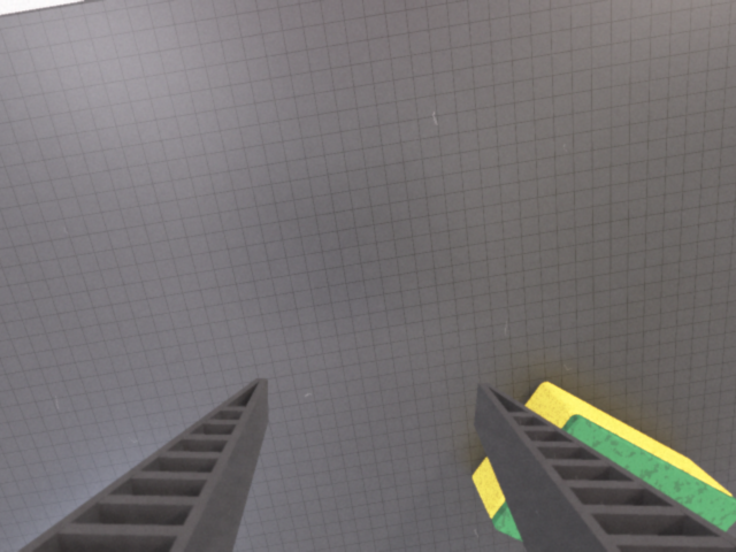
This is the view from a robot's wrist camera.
Q1. What depth does the camera see the surface at <51, 48> at?
A1. Roughly 17.8 cm

Q2. At what distance from the camera does the surface at <270, 274> appear?
A2. Roughly 21.2 cm

Q3. How far into the scene is the surface at <14, 349>, counting from the camera?
A3. Roughly 21.0 cm

Q4. How far off is the surface at <14, 349> from the surface at <545, 160>?
A4. Roughly 27.4 cm

Q5. How far off is the surface at <423, 290> from whoever took this picture?
A5. Roughly 22.2 cm

